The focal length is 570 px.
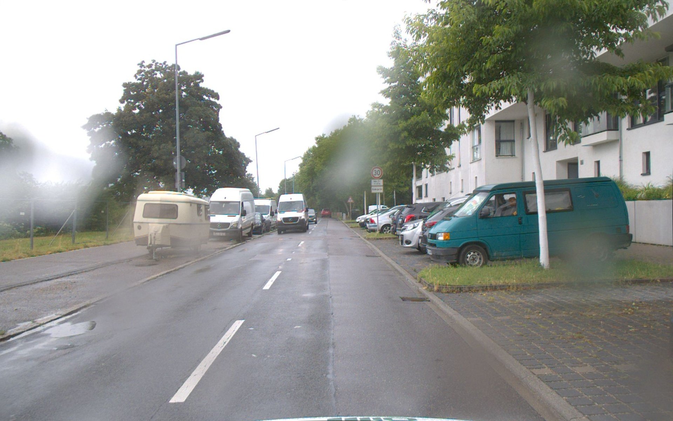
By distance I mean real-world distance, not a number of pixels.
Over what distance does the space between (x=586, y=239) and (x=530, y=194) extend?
5.38 ft

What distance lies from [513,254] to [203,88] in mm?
56991

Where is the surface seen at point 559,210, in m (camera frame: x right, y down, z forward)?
(4.71, 0.07, 12.24)

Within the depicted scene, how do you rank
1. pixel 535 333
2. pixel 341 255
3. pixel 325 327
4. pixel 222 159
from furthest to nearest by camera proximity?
1. pixel 222 159
2. pixel 341 255
3. pixel 325 327
4. pixel 535 333

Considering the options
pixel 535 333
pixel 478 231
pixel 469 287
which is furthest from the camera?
pixel 478 231

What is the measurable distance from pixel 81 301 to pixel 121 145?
54.0 meters

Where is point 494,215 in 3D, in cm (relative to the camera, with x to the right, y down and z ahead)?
(348, 18, 1288)

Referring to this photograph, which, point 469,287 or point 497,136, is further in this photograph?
point 497,136

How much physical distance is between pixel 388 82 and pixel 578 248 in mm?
18160

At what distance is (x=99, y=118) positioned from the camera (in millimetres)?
60297

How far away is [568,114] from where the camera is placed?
39.6ft

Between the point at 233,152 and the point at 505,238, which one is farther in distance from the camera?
the point at 233,152

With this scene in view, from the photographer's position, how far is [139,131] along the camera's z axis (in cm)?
6593

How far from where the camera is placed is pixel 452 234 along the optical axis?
12833 millimetres

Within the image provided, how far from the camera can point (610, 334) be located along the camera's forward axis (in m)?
6.45

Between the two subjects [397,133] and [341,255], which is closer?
[341,255]

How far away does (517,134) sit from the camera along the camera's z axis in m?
36.2

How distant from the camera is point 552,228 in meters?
12.9

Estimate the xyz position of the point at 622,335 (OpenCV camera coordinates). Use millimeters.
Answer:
(3124, 1360, 6299)

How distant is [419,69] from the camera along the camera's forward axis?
42.2 ft

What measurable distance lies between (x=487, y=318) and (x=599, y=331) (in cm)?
146

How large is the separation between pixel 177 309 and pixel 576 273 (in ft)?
23.7

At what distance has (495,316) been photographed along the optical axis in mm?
7694
